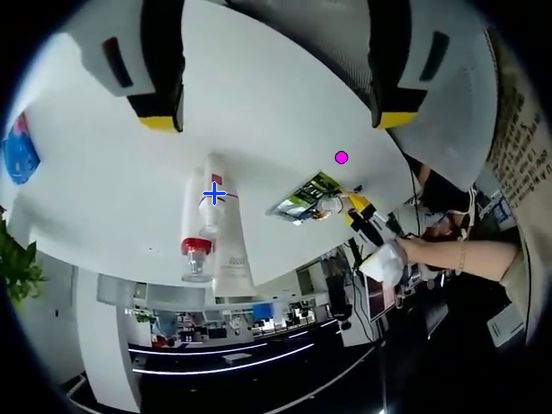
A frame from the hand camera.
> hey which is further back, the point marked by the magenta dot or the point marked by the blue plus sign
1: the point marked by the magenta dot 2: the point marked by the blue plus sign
1
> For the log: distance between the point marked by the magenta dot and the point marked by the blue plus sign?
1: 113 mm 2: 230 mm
2
